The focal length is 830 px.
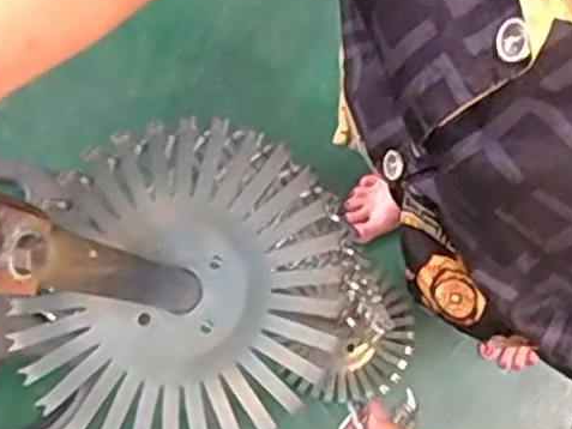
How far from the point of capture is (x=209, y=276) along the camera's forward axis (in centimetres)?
52.3

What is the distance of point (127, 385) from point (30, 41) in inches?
10.87

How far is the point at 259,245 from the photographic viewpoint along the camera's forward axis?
0.511m

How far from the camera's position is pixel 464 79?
26.1cm

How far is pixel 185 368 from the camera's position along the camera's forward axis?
1.646ft

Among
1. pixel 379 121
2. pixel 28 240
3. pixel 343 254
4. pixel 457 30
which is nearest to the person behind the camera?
pixel 457 30

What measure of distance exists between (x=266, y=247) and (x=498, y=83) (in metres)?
0.275

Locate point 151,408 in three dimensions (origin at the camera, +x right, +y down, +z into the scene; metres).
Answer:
(-0.080, 0.116, 0.504)

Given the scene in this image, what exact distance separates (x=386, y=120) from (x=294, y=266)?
0.499ft

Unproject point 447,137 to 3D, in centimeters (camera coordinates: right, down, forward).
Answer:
(5.6, -2.7, 28.6)

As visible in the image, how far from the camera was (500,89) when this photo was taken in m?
0.257

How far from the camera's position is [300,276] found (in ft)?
1.631

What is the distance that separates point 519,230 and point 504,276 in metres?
0.101

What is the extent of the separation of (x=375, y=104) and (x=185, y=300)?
0.629 feet

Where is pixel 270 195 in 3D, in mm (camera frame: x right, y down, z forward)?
(-9, -11, 517)

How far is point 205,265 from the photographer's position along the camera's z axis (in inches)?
20.66

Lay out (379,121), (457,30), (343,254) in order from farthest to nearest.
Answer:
(343,254) > (379,121) > (457,30)

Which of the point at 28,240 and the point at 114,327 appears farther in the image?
the point at 114,327

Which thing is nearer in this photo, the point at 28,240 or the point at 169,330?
the point at 28,240

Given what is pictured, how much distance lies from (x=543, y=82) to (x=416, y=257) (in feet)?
0.775

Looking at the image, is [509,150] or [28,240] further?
[28,240]

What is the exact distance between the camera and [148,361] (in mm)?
505

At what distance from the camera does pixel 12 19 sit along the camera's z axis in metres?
0.277
